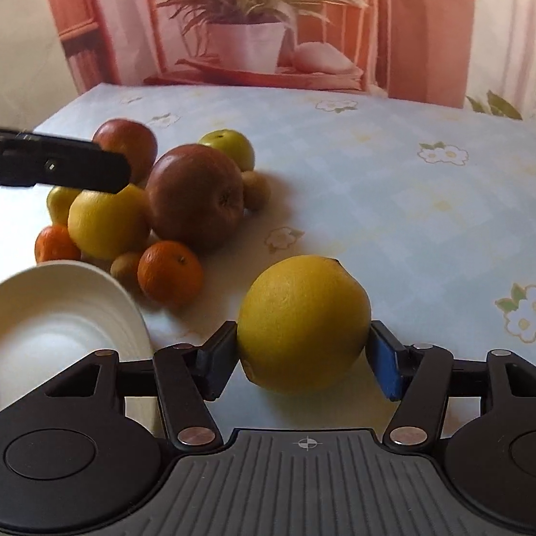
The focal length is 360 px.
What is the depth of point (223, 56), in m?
0.521
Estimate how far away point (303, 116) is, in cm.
35.3
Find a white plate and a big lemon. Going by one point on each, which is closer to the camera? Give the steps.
White plate: pixel (39, 321), depth: about 19.1 cm
Big lemon: pixel (305, 314), depth: about 11.7 cm
Comparison: 11.7 < 19.1
Closer: big lemon
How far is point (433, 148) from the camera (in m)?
0.297
